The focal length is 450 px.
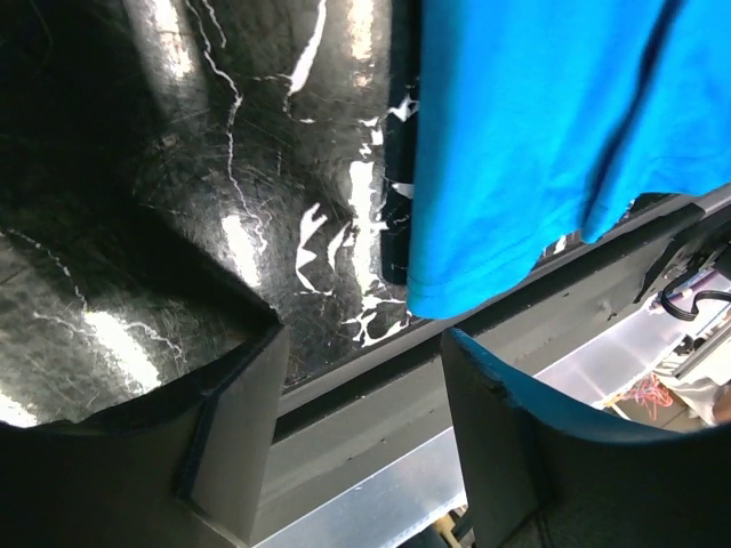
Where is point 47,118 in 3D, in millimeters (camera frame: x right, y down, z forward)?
(-55, -27, 75)

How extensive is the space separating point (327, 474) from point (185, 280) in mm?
193

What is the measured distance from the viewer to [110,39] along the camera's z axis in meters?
0.072

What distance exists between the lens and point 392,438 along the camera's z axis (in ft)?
0.935

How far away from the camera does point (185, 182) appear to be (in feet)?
0.317

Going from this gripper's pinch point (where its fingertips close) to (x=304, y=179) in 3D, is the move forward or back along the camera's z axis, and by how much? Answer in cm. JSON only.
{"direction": "back", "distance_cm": 3.6}

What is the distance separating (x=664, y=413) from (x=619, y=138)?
429.6 centimetres

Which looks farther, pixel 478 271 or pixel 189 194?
pixel 478 271

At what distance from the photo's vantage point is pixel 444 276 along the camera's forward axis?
15.1cm

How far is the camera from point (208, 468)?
0.269 ft

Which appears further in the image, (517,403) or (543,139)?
(543,139)

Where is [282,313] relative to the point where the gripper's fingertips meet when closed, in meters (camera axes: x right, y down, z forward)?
(-0.026, -0.008, -0.005)

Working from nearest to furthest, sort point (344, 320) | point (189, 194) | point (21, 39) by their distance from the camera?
point (21, 39), point (189, 194), point (344, 320)

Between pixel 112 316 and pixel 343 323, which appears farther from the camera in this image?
pixel 343 323

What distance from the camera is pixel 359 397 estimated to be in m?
0.220

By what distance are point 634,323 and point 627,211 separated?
0.851 ft

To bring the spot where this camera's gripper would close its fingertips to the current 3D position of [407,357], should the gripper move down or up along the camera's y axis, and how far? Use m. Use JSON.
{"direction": "down", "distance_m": 0.021}

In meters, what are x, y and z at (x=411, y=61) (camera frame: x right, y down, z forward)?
(0.011, -0.052, 0.106)

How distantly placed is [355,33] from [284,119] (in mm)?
23

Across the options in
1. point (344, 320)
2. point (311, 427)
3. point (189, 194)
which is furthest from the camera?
point (311, 427)

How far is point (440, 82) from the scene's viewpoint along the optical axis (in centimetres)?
10.6

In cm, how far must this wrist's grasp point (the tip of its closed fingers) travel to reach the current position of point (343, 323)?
2.0

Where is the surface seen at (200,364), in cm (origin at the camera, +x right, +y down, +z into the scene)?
(-5.3, 2.7, 14.0)

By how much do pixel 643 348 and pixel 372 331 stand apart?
1.870 feet

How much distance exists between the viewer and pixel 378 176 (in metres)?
0.126

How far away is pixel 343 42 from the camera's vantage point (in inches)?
3.69

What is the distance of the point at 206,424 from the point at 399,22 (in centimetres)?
9.2
